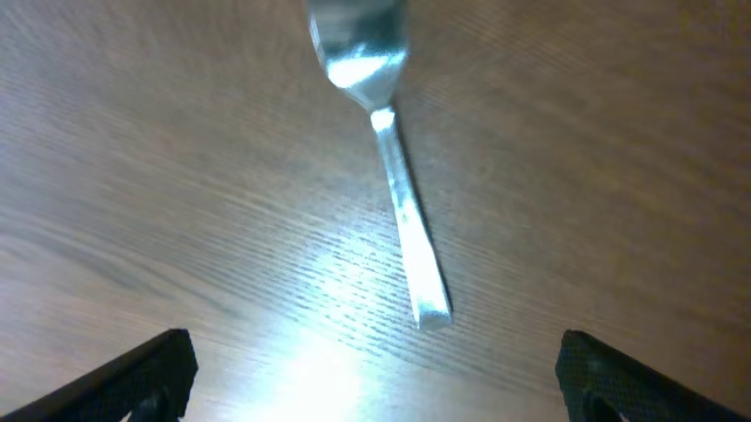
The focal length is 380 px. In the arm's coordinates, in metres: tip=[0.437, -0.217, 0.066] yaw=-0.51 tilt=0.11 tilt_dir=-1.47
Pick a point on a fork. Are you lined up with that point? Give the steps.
Fork: at (358, 27)
Where the gripper would land: (362, 207)
Offset right in the image ~ -0.001 m
Offset up in the image ~ 0.068 m
Image right, in the arm's axes = (cos(yaw), sin(yaw)) = (cos(-0.51), sin(-0.51)) = (0.873, -0.488)
Image up, in the arm's axes = (-sin(yaw), cos(yaw)) = (0.488, 0.873)
Move = offset right * image right + offset up * image up = -0.001 * (0.873, -0.488) + 0.068 * (0.488, 0.873) = (0.032, 0.060) m
New position = tip + move = (0.437, -0.217) + (0.032, 0.060) = (0.469, -0.157) m
Distance to move = sqrt(0.032**2 + 0.060**2) = 0.068 m
Lined up (within 0.02 m)? 0.068 >= 0.02, so no
